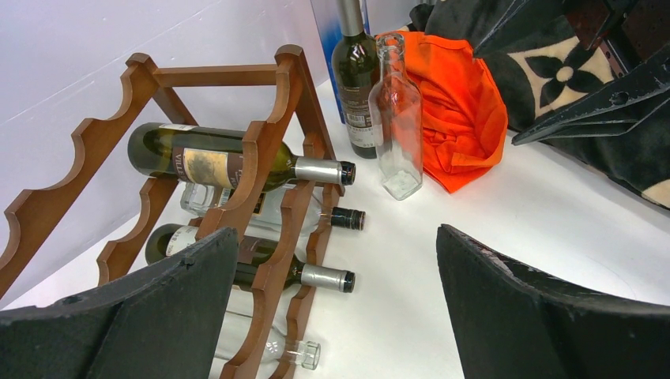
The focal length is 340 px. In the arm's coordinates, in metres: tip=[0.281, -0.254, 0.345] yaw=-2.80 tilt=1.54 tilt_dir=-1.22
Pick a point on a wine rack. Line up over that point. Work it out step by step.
Wine rack: pixel (38, 208)
Going straight down, the gripper lands at: (394, 372)
Gap right in the picture ≈ -0.304 m
Gap up in the picture ≈ 0.108 m
Picture right, in the arm's axes = (cos(yaw), sin(yaw)) = (cos(-2.80), sin(-2.80)) = (-0.942, -0.335)
Picture up, in the arm's axes = (-sin(yaw), cos(yaw)) = (0.335, -0.942)
Move = gap right · picture right + gap up · picture up = -0.304 · (-0.942, -0.335) + 0.108 · (0.335, -0.942) = (0.323, 0.000) m
Target = tip + move = (0.281, -0.254) + (0.323, 0.000) = (0.604, -0.254) m
Distance to move = √(0.323² + 0.000²) = 0.323 m
Lined up already (within 0.02 m)? 0.323 ≥ 0.02, so no
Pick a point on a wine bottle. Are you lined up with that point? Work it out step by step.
Wine bottle: pixel (173, 236)
Going straight down, the gripper lands at: (394, 372)
Gap right in the picture ≈ -0.278 m
Gap up in the picture ≈ 0.162 m
Picture right, in the arm's axes = (cos(yaw), sin(yaw)) = (cos(-2.80), sin(-2.80)) = (-0.942, -0.335)
Picture up, in the arm's axes = (-sin(yaw), cos(yaw)) = (0.335, -0.942)
Move = gap right · picture right + gap up · picture up = -0.278 · (-0.942, -0.335) + 0.162 · (0.335, -0.942) = (0.316, -0.059) m
Target = tip + move = (0.281, -0.254) + (0.316, -0.059) = (0.597, -0.313) m
Distance to move = √(0.316² + (-0.059)²) = 0.321 m
Lined up (within 0.02 m)? 0.321 ≥ 0.02, so no
